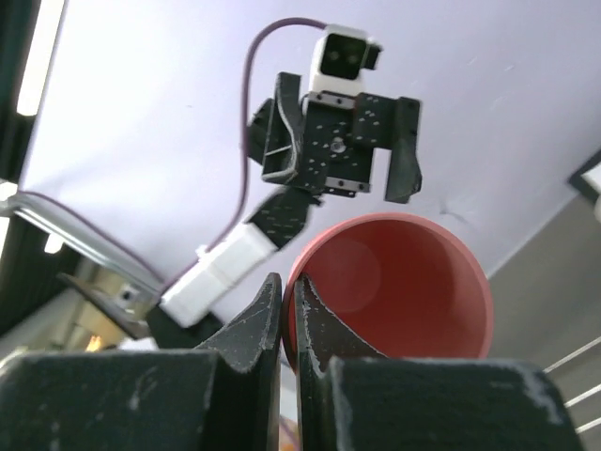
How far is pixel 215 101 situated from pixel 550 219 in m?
0.64

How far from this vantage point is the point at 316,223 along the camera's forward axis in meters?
0.78

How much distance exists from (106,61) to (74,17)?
9.1cm

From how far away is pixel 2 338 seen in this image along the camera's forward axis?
3186mm

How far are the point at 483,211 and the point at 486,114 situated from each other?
183 millimetres

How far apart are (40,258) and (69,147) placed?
2.78 m

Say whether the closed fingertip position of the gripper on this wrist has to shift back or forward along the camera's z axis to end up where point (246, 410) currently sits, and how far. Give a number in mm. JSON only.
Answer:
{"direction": "back", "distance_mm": 102}

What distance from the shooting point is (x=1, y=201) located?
2.666ft

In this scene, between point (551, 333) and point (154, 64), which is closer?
point (551, 333)

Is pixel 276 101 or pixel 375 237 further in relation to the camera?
pixel 276 101

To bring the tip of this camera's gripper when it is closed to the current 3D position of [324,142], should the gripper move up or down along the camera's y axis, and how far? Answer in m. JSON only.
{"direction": "up", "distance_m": 0.102}

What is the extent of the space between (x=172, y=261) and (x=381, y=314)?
792mm

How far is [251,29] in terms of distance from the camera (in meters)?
0.64

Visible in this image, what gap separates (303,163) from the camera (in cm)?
34.7

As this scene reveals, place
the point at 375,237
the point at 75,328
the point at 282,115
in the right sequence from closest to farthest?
1. the point at 375,237
2. the point at 282,115
3. the point at 75,328

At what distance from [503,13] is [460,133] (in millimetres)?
189

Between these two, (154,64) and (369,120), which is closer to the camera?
(369,120)

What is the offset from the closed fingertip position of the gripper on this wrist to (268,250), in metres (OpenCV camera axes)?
(-0.036, 0.007, 0.304)

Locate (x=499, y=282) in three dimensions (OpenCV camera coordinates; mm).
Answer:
(343, 93, 630)

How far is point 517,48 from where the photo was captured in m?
0.58

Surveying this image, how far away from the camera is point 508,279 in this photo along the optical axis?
610 millimetres

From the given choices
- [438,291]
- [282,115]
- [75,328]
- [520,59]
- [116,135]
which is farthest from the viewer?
[75,328]

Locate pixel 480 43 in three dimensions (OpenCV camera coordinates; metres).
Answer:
(0.291, -0.299, 0.589)

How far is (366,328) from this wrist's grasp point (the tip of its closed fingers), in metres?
0.06

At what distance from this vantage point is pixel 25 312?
3.14 metres

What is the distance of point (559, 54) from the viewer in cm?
57.4

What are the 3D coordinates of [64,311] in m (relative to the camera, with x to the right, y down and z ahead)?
(-2.038, 0.715, 3.143)
